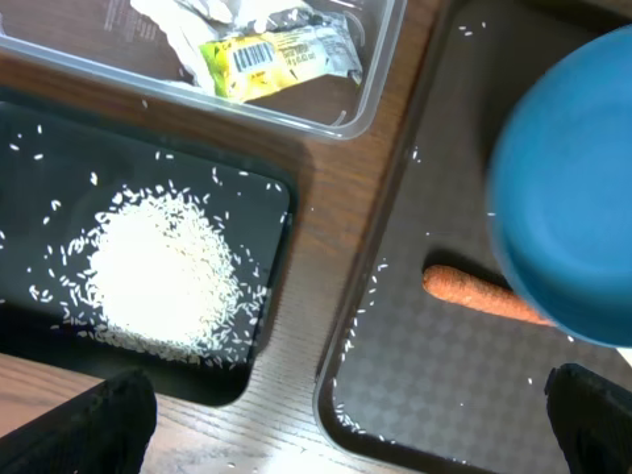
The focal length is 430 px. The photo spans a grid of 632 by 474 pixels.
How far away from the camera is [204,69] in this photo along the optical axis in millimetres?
305

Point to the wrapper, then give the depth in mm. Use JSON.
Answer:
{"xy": [274, 59], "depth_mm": 294}

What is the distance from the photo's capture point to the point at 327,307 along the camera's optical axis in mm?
358

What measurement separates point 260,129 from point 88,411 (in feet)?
0.981

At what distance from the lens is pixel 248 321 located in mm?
358

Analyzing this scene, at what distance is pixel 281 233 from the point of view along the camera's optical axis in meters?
0.353

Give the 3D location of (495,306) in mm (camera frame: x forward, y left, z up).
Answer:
(334, -145, -56)

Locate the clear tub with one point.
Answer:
(371, 79)

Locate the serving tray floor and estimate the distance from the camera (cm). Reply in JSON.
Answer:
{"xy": [502, 394], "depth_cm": 35.5}

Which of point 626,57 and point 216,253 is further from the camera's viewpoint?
point 216,253

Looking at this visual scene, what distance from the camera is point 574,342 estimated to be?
1.149ft

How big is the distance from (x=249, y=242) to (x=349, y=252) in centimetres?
8.2

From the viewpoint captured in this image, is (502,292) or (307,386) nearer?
(502,292)

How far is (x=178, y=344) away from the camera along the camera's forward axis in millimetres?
361

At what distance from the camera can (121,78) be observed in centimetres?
35.1

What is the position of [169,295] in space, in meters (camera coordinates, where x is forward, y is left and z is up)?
(0.358, 0.119, -0.048)

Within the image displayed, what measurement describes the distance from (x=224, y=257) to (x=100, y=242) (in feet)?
0.328

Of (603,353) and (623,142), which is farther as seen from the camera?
(603,353)

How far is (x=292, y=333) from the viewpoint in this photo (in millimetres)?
361

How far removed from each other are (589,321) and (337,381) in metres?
0.199
